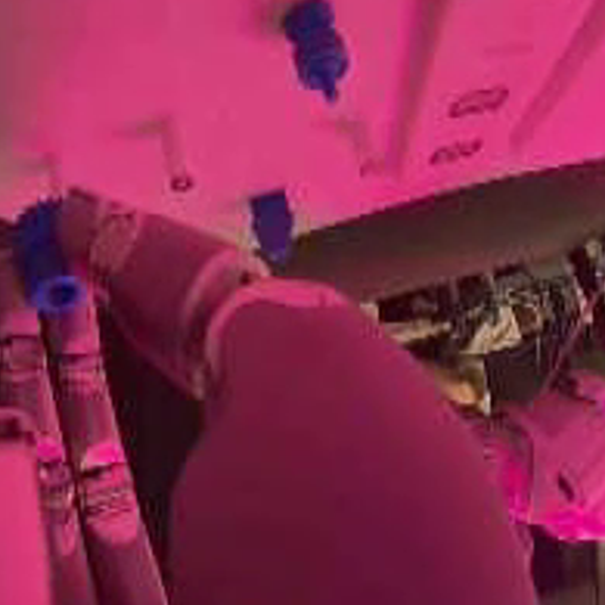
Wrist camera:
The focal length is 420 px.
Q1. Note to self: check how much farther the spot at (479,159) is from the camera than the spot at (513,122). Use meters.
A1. about 0.032 m

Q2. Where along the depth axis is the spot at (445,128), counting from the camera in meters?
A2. about 0.172 m

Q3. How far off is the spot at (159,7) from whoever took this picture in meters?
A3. about 0.091 m

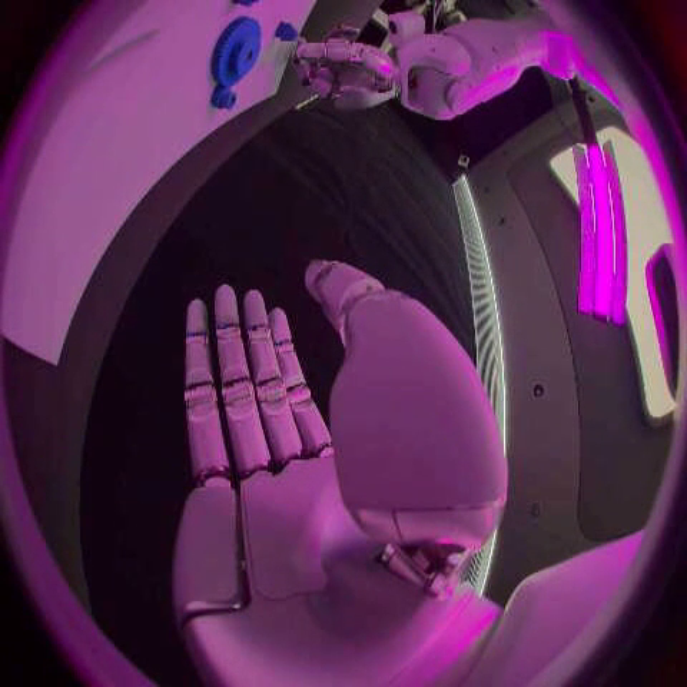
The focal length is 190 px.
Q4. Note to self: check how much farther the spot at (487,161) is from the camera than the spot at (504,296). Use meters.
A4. about 0.335 m

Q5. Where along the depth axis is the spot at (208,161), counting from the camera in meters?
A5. about 0.180 m

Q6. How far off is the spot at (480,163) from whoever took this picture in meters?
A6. about 1.771 m

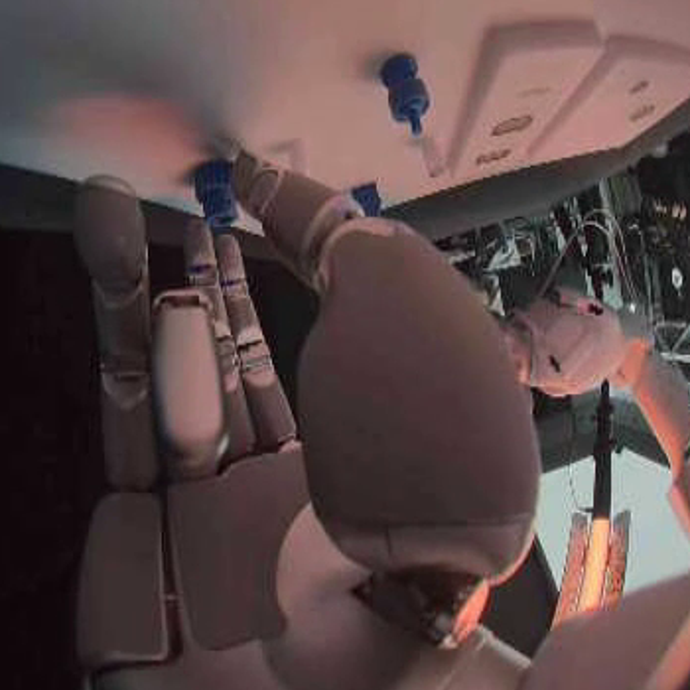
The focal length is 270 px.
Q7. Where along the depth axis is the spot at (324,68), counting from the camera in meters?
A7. about 0.066 m

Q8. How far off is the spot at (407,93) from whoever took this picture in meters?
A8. about 0.070 m

